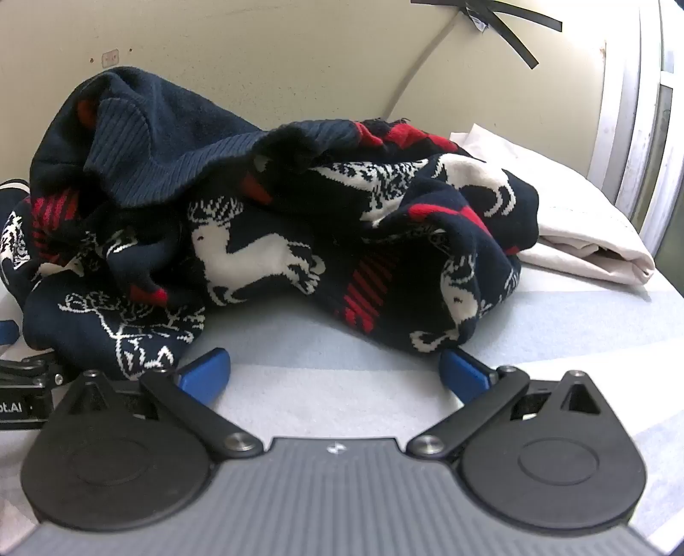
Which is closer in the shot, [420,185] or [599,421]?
[599,421]

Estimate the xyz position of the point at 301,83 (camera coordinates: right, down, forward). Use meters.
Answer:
(-0.052, -0.275, 0.392)

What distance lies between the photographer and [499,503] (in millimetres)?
40

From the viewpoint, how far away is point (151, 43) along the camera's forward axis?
327 mm

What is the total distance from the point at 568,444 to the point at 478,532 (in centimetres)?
3.0

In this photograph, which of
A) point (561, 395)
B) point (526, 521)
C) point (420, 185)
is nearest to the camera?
point (526, 521)

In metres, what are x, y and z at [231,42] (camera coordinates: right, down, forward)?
(-0.150, -0.333, 0.346)

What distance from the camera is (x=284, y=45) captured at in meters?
0.355

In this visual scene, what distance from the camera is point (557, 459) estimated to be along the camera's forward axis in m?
0.045

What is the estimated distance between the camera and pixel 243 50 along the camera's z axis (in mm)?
355

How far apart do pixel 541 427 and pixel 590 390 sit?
1.02 inches

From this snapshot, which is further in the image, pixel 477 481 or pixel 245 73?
pixel 245 73

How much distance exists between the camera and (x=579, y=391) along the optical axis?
0.228 feet

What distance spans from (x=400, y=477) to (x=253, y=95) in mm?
479

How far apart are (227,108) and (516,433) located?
1.624ft

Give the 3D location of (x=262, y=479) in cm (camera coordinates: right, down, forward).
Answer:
(-1.3, 3.5, 4.8)

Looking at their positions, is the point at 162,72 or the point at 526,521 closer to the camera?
the point at 526,521

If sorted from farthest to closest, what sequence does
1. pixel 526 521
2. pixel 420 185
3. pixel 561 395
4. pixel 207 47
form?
1. pixel 207 47
2. pixel 420 185
3. pixel 561 395
4. pixel 526 521

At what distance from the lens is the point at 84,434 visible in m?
0.049

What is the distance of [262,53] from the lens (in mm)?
361

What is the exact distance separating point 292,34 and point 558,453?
1.597ft

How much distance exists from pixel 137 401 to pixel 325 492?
6.1cm

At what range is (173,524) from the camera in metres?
0.035
